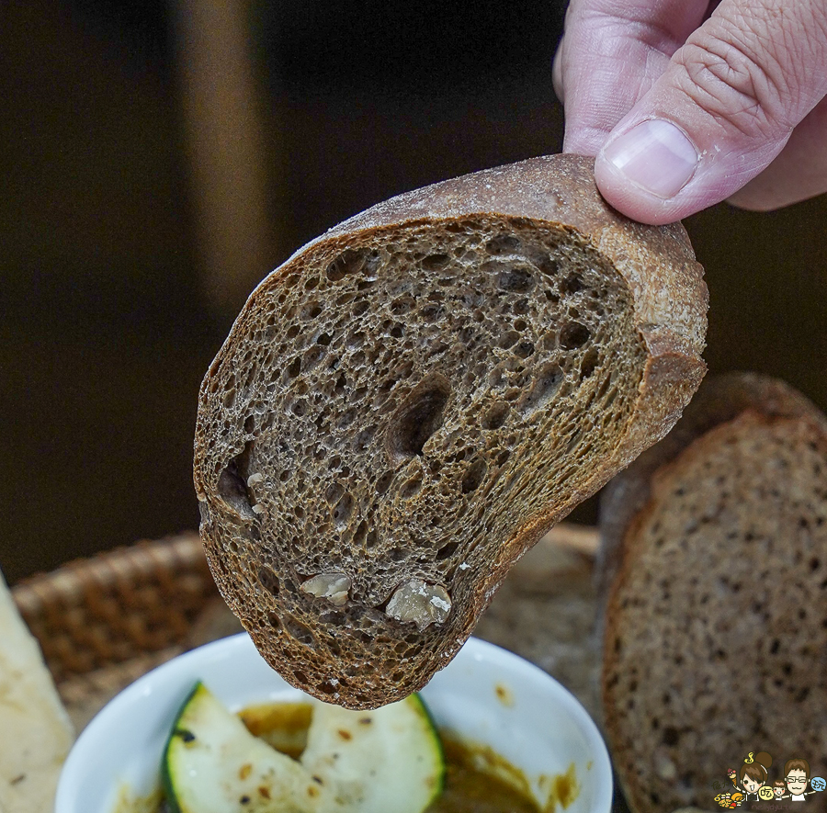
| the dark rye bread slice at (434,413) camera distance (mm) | 243 |
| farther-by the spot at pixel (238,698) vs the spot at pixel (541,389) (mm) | 50 |
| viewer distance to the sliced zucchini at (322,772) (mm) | 269 |
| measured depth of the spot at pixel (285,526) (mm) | 238 |
